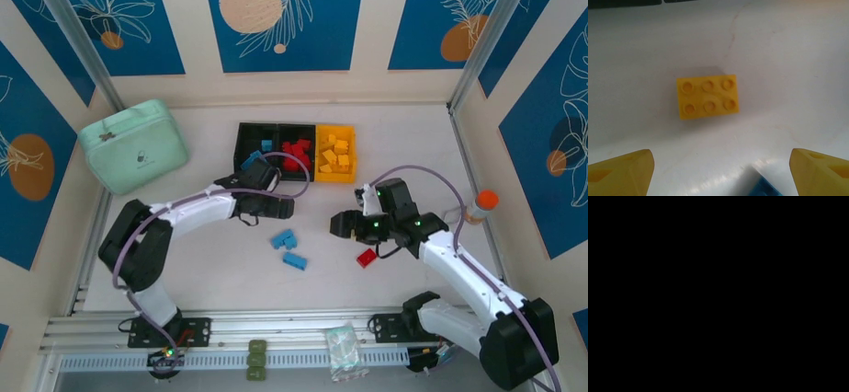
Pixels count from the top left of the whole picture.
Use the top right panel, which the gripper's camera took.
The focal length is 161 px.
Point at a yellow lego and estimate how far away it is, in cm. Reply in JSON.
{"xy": [707, 96], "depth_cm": 12.4}
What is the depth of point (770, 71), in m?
0.159
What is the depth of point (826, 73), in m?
0.174
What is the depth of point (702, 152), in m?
0.144
